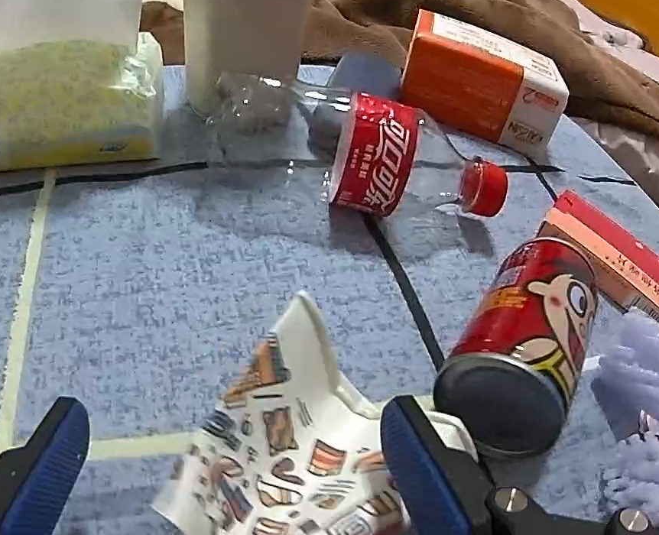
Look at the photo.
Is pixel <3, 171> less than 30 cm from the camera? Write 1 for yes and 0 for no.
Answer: 1
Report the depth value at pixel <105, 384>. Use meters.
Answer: Its depth is about 0.147 m.
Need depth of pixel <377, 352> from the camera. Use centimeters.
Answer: Pixel <377, 352> sits about 18.5 cm away.
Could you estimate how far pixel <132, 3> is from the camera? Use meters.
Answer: Close to 0.214 m.
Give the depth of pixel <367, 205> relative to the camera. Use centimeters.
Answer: Maybe 22.8 cm.
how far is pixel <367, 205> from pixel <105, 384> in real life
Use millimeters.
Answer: Roughly 144 mm in a straight line.
